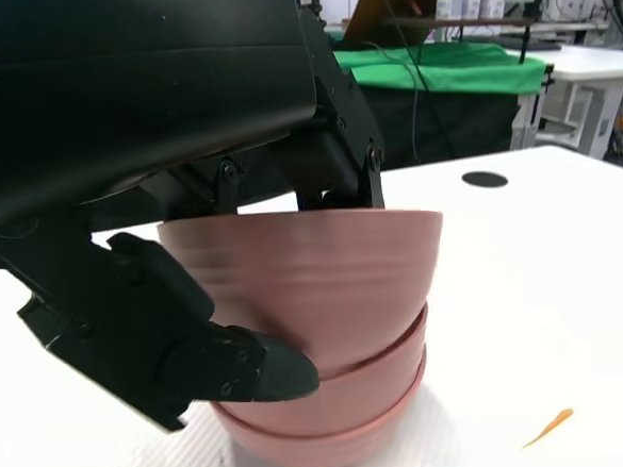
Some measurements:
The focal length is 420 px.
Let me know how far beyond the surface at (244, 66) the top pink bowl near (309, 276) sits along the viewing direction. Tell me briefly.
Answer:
Something like 51 mm.
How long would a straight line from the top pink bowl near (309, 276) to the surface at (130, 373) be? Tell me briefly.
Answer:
Straight line: 56 mm.
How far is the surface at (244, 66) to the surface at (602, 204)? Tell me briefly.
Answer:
It's about 523 mm.
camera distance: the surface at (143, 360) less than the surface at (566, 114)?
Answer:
yep
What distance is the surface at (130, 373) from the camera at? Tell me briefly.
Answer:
The depth is 87 mm.
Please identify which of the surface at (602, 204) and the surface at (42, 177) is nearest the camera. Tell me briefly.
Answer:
The surface at (42, 177), it seems.
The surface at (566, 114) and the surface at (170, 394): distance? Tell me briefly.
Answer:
Somewhere around 3584 mm.
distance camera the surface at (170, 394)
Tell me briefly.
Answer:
91 mm or so.
